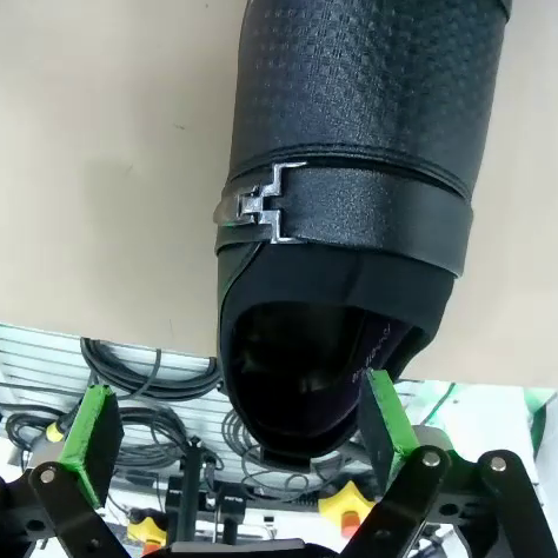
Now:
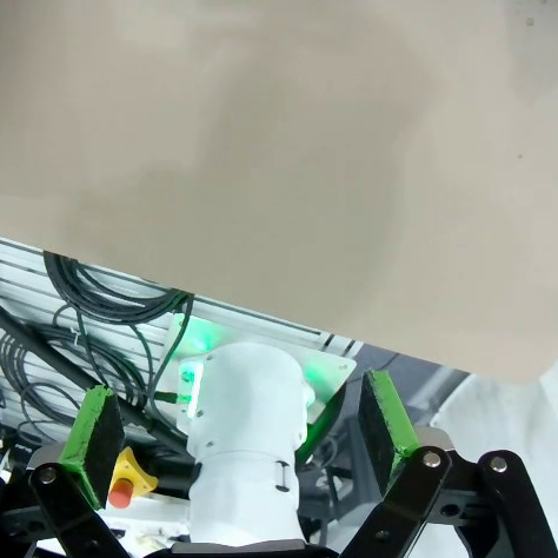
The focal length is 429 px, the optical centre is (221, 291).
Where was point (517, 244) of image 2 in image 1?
out of view
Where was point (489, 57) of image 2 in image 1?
out of view
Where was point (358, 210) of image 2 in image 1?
out of view
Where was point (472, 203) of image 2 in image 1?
out of view
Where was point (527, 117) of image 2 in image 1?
out of view
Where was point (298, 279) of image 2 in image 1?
out of view
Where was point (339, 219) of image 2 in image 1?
out of view
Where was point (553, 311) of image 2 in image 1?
out of view
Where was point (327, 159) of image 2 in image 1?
out of view
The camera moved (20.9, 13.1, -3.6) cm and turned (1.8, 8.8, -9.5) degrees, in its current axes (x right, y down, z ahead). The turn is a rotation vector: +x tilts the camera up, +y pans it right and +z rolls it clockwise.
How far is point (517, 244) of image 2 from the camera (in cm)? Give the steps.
Same point in image 1: out of view, so can't triangulate
Depth by eye ≈ 23.7 cm
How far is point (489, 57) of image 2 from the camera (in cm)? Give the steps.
Same point in image 1: out of view, so can't triangulate
Depth by eye ≈ 18.1 cm
